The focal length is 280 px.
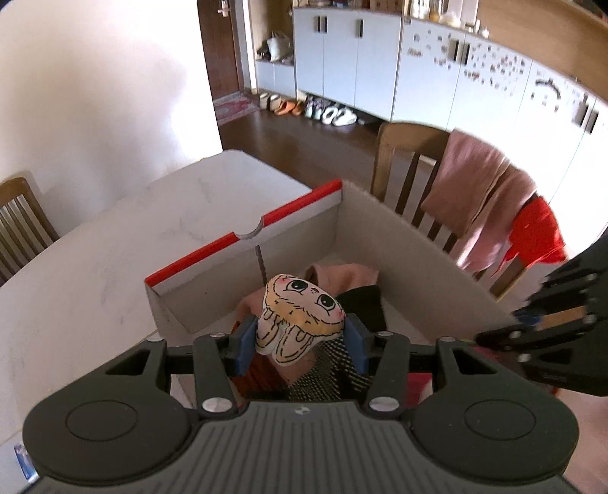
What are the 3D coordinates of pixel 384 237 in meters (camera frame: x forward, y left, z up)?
(0.262, -0.078, 0.015)

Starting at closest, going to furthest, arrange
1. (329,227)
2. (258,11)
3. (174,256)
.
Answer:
(329,227) < (174,256) < (258,11)

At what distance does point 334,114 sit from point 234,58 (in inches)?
54.67

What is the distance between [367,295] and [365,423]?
196mm

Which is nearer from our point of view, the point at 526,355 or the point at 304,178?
the point at 526,355

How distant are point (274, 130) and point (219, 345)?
227.7cm

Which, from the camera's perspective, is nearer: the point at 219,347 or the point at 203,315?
the point at 219,347

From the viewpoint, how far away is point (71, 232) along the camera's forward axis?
397mm

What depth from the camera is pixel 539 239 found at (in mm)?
385

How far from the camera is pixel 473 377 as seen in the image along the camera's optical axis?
63 mm

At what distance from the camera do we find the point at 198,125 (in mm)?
1134

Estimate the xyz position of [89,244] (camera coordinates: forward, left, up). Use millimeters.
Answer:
(376, 353, 14)

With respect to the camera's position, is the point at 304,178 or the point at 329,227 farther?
the point at 304,178

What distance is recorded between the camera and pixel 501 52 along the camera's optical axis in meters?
0.942

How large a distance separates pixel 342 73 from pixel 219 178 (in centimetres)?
191.6

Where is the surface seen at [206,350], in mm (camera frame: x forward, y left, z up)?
(87, 32, -32)

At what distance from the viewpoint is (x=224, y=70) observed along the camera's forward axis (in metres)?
2.464

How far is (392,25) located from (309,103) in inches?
42.74

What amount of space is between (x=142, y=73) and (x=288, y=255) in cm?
105.0

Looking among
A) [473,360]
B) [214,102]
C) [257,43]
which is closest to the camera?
[473,360]

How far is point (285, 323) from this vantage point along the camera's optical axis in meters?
0.139

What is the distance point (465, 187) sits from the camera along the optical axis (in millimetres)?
515

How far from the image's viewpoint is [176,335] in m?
0.219
